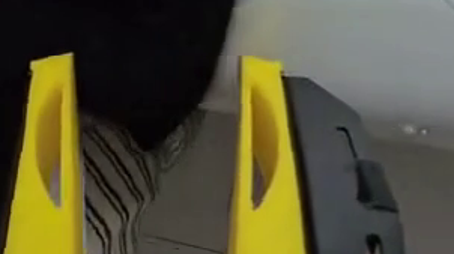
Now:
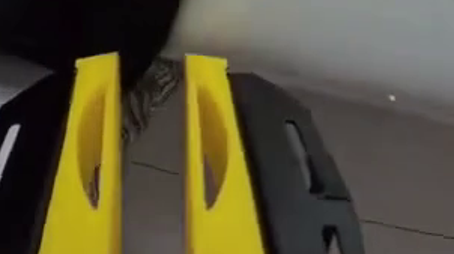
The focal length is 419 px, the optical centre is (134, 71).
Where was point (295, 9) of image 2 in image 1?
[328, 47]
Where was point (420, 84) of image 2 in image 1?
[445, 112]
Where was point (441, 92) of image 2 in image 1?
out of view
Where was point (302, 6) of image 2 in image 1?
[334, 43]
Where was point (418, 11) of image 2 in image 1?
[439, 41]
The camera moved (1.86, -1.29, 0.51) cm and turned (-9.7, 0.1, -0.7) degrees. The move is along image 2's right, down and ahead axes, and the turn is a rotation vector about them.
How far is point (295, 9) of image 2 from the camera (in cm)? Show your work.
Same point in image 1: (328, 47)
Lens distortion: too large to triangulate
Estimated depth ≈ 15.8 cm
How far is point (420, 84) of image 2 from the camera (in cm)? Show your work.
Same point in image 1: (445, 112)
Lens distortion: too large to triangulate
Estimated depth ≈ 15.8 cm
